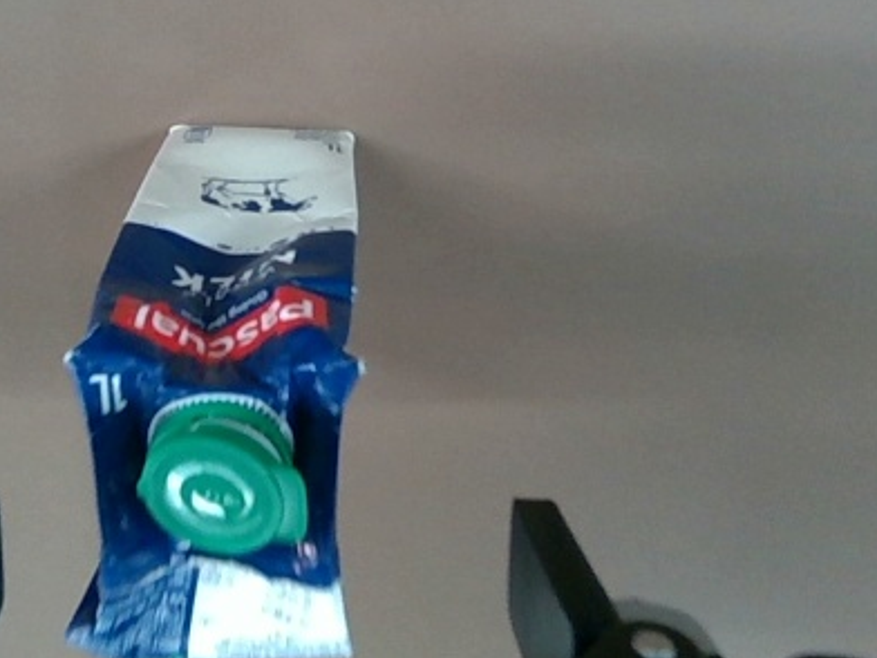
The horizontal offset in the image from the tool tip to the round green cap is 1 cm left.
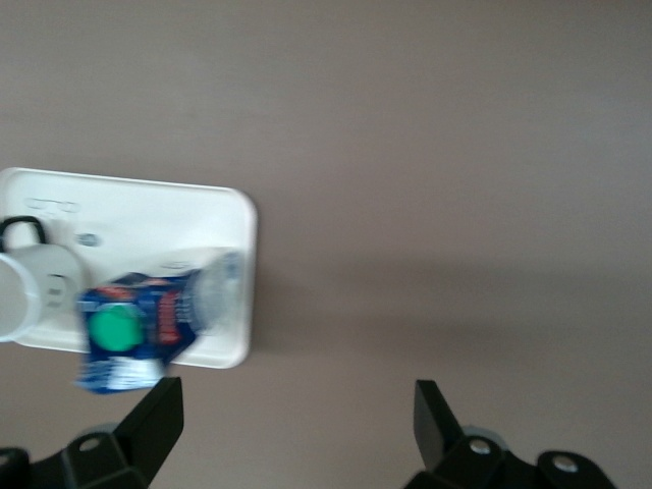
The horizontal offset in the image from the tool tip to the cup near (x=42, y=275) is 29 cm left.
